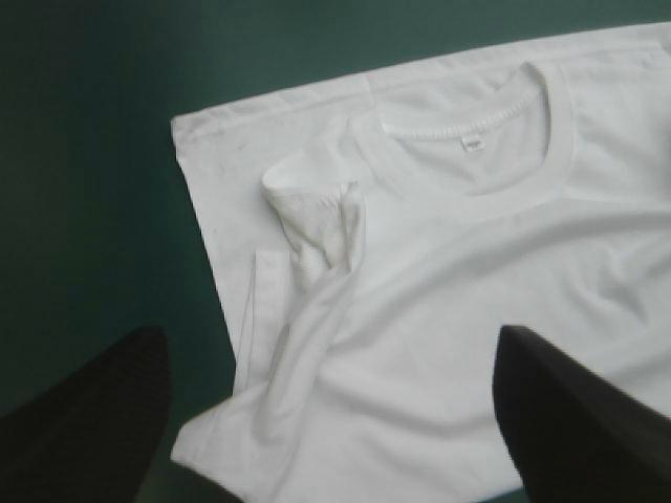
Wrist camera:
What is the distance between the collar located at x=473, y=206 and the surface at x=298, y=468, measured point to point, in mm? Around 231 millimetres
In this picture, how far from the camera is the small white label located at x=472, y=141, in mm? Around 426 millimetres
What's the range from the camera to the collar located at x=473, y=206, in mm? Around 410 millimetres
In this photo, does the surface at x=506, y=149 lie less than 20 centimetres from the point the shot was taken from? No
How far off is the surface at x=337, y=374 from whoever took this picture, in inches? Around 14.4 inches
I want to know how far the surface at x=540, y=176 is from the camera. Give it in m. Around 0.420 metres
